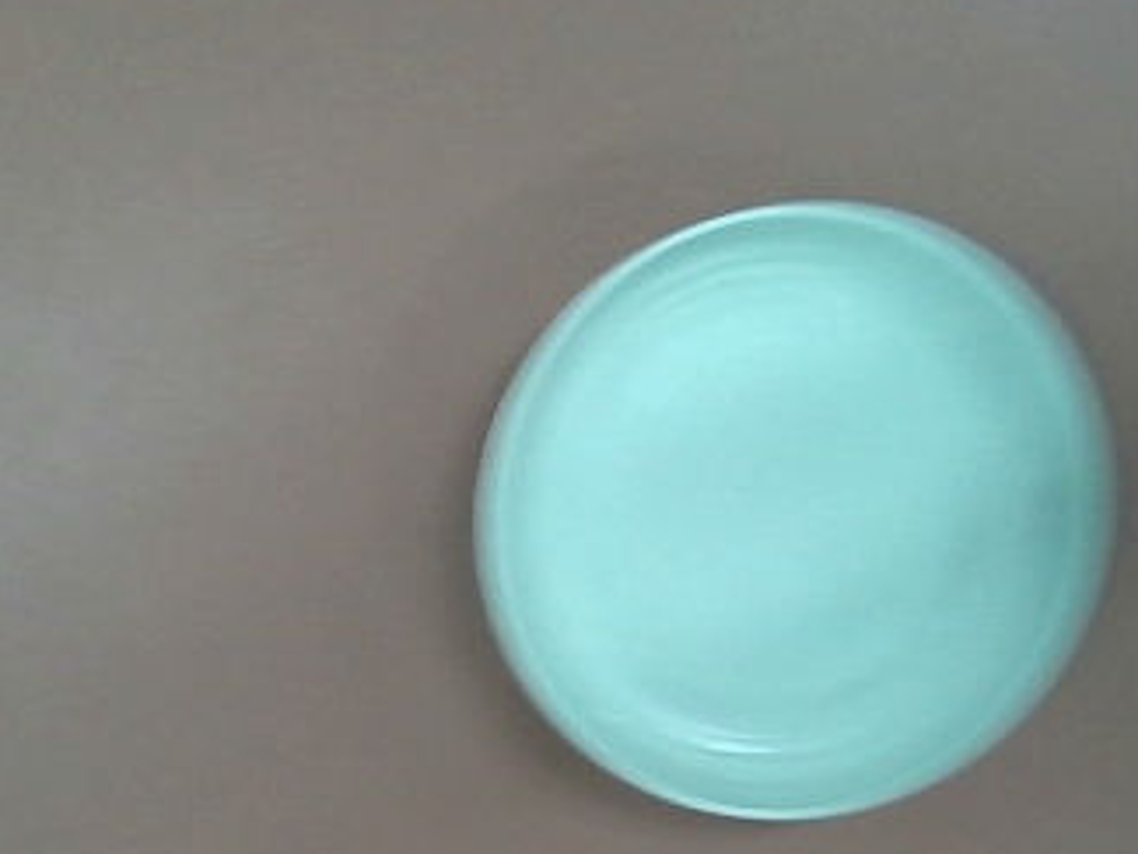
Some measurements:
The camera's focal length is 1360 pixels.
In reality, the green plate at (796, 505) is 21 cm wide.
